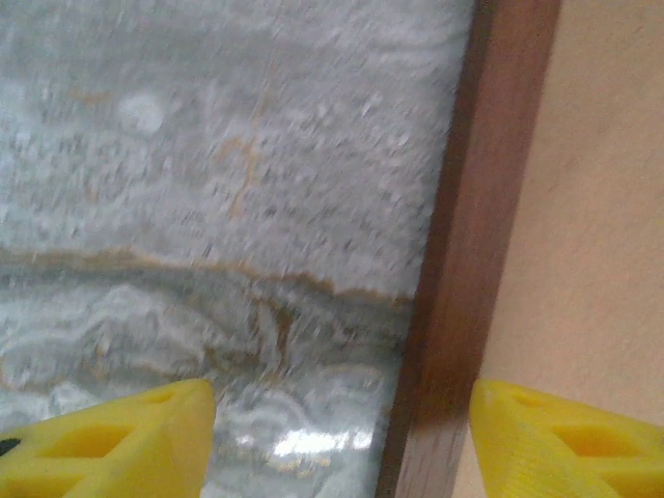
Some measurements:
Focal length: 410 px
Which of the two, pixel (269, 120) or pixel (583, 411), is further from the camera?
Pixel (269, 120)

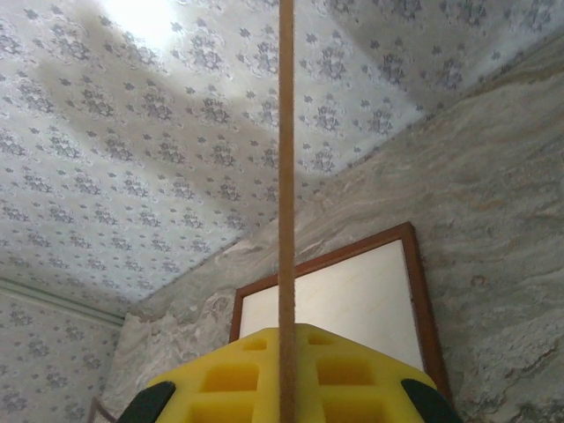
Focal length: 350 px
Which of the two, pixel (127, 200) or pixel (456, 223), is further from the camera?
Pixel (127, 200)

